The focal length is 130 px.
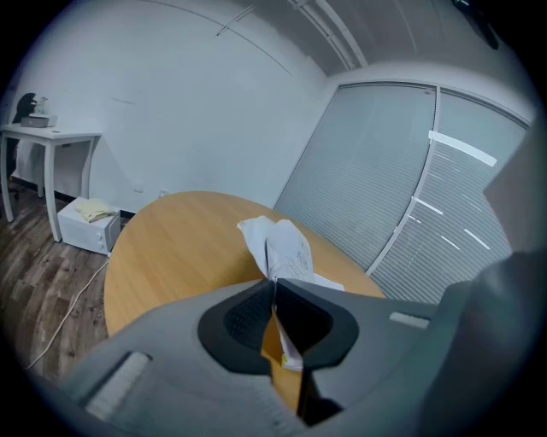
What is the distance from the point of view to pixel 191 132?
933 mm

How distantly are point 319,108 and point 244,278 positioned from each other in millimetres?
1884

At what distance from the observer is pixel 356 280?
48.3cm

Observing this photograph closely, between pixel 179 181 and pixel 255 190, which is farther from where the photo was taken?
pixel 255 190

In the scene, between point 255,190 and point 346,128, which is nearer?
point 346,128

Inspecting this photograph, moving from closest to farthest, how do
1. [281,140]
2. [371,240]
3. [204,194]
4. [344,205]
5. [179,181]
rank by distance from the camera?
[204,194] → [371,240] → [344,205] → [179,181] → [281,140]

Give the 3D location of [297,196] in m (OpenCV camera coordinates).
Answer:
(0.251, -0.205, 1.258)

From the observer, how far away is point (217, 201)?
53.0cm

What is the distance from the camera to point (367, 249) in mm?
717

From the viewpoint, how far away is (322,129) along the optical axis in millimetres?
1180

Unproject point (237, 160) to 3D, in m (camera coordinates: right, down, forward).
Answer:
(-0.363, -0.589, 1.235)

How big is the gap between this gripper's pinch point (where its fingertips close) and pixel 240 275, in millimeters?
159

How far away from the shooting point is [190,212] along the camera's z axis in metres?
0.341

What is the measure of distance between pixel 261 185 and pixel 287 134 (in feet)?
2.187

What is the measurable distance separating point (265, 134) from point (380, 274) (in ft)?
5.123

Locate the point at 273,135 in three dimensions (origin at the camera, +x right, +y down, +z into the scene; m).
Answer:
(0.015, -0.893, 1.264)

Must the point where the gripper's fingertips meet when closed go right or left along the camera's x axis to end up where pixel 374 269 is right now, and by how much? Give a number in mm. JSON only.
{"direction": "right", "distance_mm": 626}

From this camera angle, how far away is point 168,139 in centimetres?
86.4

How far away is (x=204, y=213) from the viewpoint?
1.252 ft

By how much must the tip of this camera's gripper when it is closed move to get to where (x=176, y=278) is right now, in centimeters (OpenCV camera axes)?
(-15.5, 4.1, 5.0)

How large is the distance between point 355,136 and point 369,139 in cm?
13.5

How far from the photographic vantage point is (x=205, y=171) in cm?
115.3

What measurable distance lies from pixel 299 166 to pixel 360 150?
0.624 metres

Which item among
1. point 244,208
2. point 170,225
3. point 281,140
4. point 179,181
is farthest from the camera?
point 281,140

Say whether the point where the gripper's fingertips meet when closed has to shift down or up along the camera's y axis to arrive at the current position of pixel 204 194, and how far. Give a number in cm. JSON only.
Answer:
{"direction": "up", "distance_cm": 15.8}

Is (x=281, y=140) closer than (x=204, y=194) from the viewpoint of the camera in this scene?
No

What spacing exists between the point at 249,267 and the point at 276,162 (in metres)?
1.374
